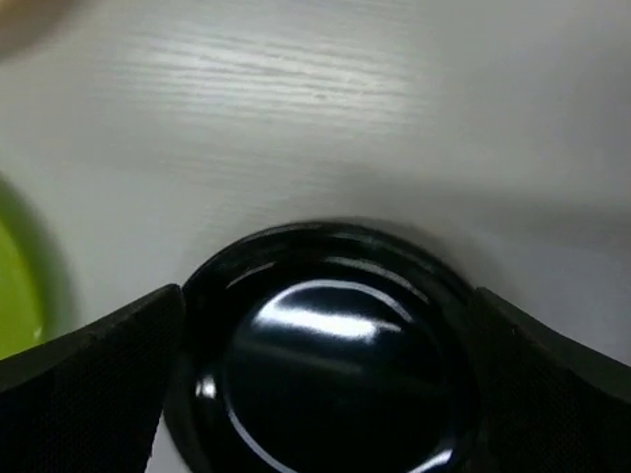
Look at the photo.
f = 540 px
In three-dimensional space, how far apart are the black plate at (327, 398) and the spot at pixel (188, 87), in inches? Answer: 5.5 inches
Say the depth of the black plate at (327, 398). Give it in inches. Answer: 8.7 inches
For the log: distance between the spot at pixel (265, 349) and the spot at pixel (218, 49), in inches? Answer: 4.8 inches
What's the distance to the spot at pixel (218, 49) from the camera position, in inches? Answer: 8.3 inches
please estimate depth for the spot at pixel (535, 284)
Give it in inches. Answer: 8.0 inches
